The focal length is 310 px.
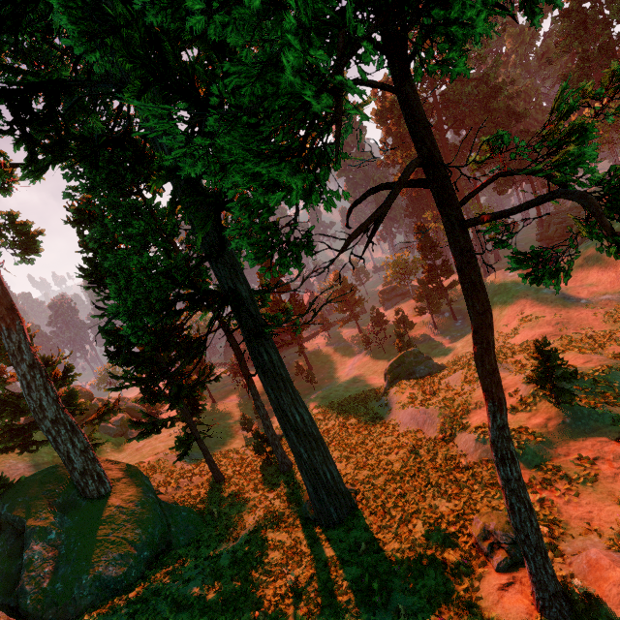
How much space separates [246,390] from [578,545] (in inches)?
1884

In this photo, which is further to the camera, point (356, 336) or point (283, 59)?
point (356, 336)

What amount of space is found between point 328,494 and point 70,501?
1589 cm

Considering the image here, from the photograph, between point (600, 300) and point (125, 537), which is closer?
point (125, 537)

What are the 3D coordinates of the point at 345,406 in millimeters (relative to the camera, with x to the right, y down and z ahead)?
(3785, 10319, 33188)

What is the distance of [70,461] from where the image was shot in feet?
60.7

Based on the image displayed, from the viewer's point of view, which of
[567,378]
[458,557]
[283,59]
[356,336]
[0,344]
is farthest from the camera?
[356,336]

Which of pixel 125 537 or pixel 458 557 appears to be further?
pixel 125 537

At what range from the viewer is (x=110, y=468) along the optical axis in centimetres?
2142

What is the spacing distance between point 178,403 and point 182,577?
10.8 m

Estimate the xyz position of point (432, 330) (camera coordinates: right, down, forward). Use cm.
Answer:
(1943, 330, 4916)

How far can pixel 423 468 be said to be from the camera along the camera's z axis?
1596 cm

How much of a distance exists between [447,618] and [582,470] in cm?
794

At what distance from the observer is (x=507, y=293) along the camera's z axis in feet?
122

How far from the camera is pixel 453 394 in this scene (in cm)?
2111

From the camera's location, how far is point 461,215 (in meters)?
6.05

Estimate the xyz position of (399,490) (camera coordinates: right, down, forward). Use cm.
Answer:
(435, 876, 1504)

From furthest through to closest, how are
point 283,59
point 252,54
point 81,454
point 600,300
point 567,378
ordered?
point 600,300, point 81,454, point 567,378, point 252,54, point 283,59

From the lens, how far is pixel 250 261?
19.0ft

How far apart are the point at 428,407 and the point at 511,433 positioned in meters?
6.01

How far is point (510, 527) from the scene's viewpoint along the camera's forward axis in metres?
10.1

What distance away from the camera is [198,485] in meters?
26.3

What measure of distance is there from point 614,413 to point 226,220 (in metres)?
23.5
